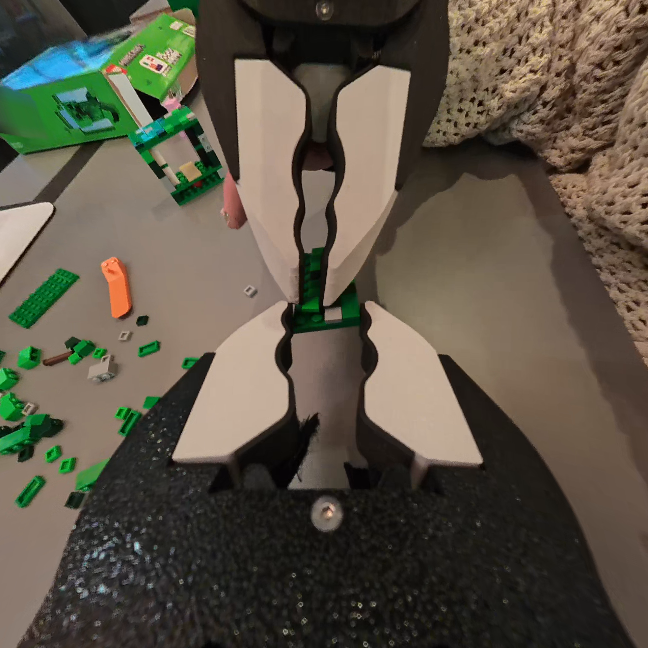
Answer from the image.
what depth is the green box at pixel column 87, row 101 at
Somewhere near 38.9 cm.
What's the z-distance of the spot at pixel column 644, row 329 from the camera?
About 14.8 cm.
From the camera's point of view, is the spot at pixel column 503, row 168 or the spot at pixel column 117, row 640 farther away?
It would be the spot at pixel column 503, row 168.
The spot at pixel column 387, row 48 or the spot at pixel column 519, row 249, farther from camera?
Probably the spot at pixel column 519, row 249.
